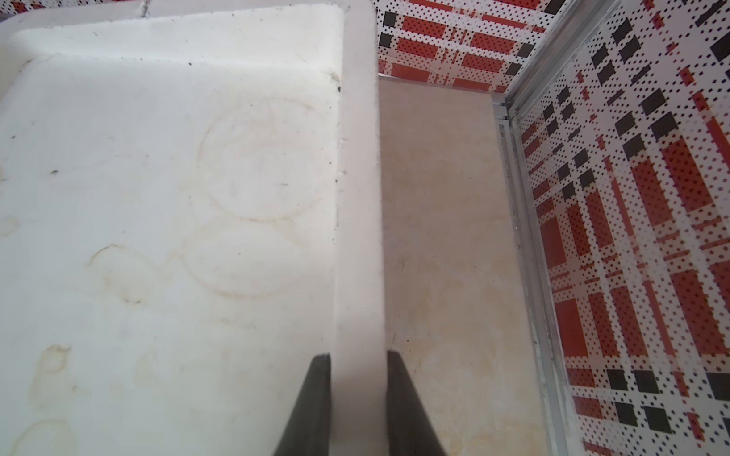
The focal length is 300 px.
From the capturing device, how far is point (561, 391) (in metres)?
0.428

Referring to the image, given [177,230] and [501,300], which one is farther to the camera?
[501,300]

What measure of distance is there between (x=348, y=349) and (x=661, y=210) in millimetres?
403

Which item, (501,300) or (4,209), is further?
(501,300)

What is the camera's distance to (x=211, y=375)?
0.108 meters

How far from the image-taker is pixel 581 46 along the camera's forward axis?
44.1cm

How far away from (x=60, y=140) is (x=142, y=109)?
1.59 inches

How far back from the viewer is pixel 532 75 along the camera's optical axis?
19.95 inches

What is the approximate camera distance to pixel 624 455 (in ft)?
1.188

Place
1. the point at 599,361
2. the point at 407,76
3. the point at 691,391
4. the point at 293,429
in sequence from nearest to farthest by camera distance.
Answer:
the point at 293,429 → the point at 691,391 → the point at 599,361 → the point at 407,76

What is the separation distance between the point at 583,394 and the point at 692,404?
0.128m

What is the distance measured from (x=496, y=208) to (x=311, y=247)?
40.5 cm

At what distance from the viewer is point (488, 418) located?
36.3 centimetres

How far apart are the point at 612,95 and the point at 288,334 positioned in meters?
0.481

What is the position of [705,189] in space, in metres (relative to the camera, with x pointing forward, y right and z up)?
(0.295, 0.316, 0.035)

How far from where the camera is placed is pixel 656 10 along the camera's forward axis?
33.9cm

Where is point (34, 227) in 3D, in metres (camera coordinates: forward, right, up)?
(0.123, -0.144, 0.000)

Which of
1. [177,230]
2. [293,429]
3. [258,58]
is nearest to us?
[293,429]

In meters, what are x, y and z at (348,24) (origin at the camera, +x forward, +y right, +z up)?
(0.130, -0.008, 0.085)

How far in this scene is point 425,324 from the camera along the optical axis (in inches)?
15.18

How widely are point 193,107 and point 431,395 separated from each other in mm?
357

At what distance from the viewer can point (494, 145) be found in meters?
0.504

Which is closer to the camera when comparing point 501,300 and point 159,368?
point 159,368
